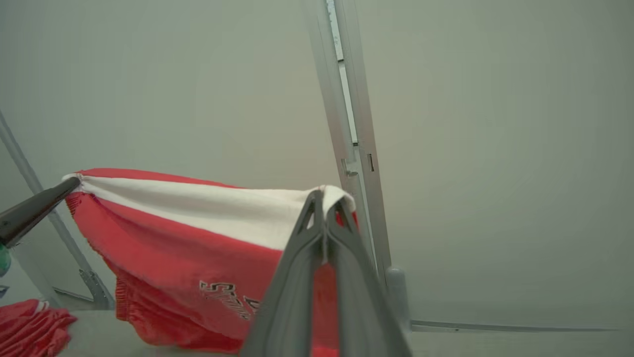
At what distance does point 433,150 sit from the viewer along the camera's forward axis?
431 millimetres

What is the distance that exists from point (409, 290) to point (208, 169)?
0.534 metres

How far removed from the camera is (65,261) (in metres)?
0.814

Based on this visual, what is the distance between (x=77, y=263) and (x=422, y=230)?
1.146 metres

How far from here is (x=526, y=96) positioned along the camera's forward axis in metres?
0.368

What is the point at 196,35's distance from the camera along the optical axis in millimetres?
455

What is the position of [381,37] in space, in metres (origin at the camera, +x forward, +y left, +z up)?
(0.393, -0.103, 0.226)

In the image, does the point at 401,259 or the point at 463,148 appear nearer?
the point at 463,148

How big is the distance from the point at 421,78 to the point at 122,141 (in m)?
0.687

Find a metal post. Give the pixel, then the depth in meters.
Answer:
(346, 123), 0.455 meters

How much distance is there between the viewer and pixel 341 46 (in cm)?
41.1

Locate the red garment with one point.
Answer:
(173, 248)

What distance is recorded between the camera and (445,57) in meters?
0.379

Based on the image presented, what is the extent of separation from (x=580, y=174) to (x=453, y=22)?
12.68 inches

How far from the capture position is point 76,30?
512 mm

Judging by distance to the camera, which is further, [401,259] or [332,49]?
[401,259]

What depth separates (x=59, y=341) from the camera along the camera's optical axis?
1.123 feet

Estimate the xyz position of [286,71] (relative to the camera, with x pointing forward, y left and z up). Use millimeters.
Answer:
(442, 56, 191)

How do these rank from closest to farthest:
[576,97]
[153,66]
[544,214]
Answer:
[576,97]
[544,214]
[153,66]
